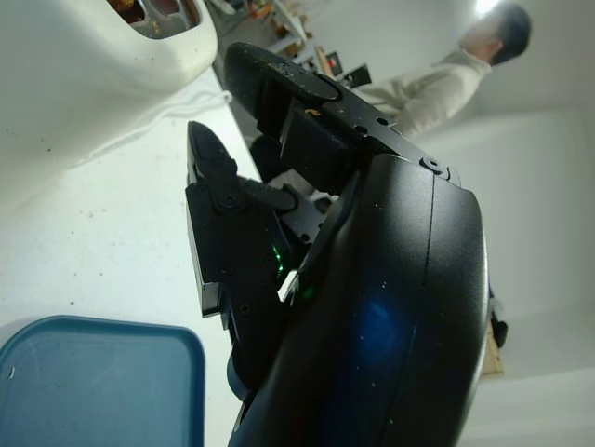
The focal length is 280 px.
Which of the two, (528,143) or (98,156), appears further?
(528,143)

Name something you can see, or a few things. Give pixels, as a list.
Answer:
- light sleeve (423, 94)

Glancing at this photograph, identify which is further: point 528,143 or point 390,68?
point 390,68

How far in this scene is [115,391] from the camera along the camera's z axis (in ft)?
0.647

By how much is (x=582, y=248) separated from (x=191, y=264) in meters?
3.995

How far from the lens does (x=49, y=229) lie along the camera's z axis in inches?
7.80

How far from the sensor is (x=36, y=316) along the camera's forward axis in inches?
6.86

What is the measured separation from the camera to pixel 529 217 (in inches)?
113.55

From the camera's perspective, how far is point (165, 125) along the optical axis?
35.6 centimetres

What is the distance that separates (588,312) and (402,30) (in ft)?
12.107

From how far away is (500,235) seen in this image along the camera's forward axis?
9.815 feet

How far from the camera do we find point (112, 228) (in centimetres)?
24.3

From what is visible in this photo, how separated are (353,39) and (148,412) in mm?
4044

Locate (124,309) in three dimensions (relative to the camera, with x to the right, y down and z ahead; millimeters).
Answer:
(-134, 74, 228)

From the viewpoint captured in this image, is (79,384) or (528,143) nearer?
(79,384)

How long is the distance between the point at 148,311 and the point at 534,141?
3.721 metres

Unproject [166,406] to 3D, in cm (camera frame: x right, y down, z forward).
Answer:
(-9.9, 15.4, 22.8)

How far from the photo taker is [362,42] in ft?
11.077
